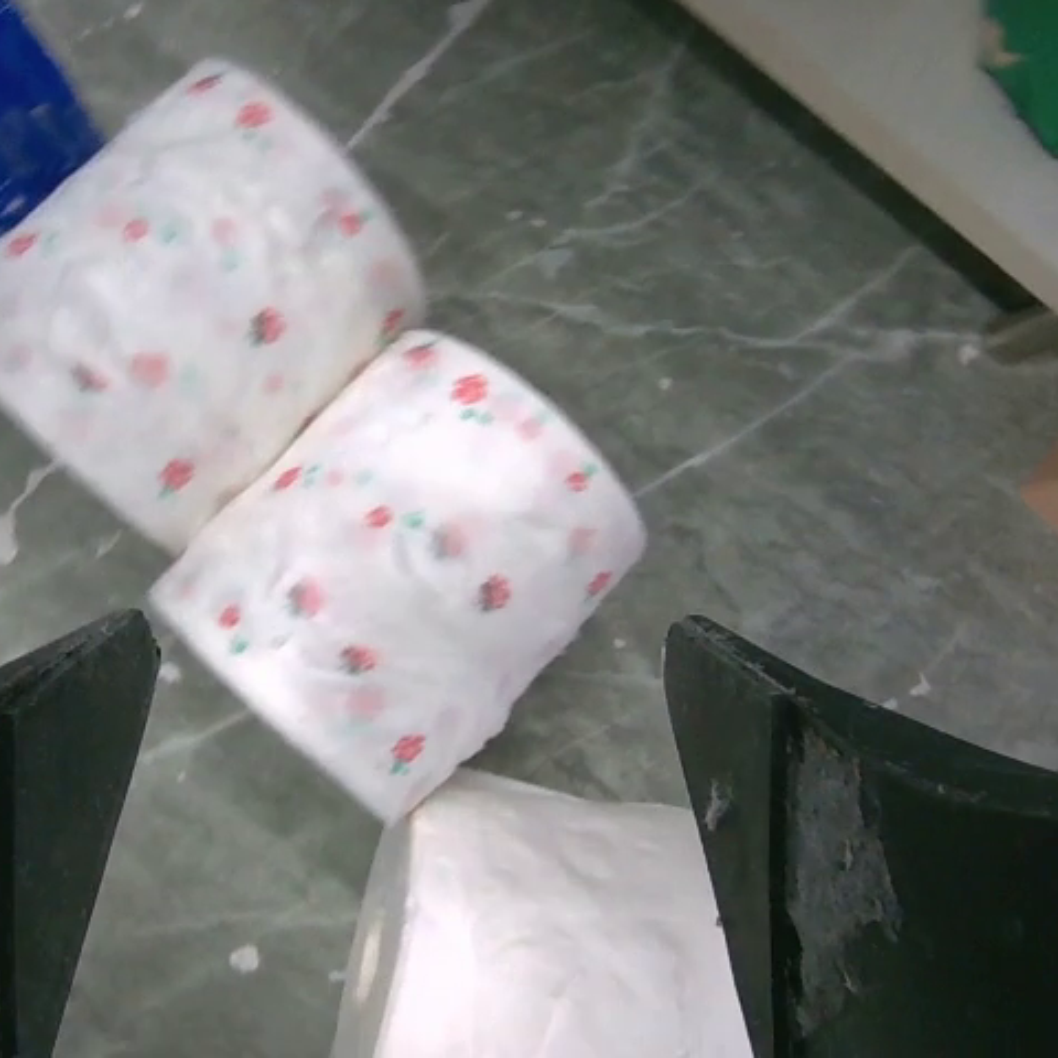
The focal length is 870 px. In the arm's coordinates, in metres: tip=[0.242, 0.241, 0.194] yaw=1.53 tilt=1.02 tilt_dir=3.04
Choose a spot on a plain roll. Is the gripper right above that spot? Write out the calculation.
Plain roll: at (560, 929)
Going straight down, the gripper lands at: (399, 627)
Gap right in the picture ≈ 0.044 m
Gap up in the picture ≈ -0.079 m
Picture right, in the arm's axes = (cos(yaw), sin(yaw)) = (cos(1.53), sin(1.53)) = (0.041, 0.999)
Picture up, in the arm's axes = (-sin(yaw), cos(yaw)) = (-0.999, 0.041)
Move = gap right · picture right + gap up · picture up = 0.044 · (0.041, 0.999) + (-0.079) · (-0.999, 0.041) = (0.081, 0.041) m
Goal = tip + move = (0.242, 0.241) + (0.081, 0.041) = (0.323, 0.282) m
Length of the move = √(0.081² + 0.041²) = 0.091 m
Lined up (within 0.02 m)? 0.091 ≥ 0.02, so no
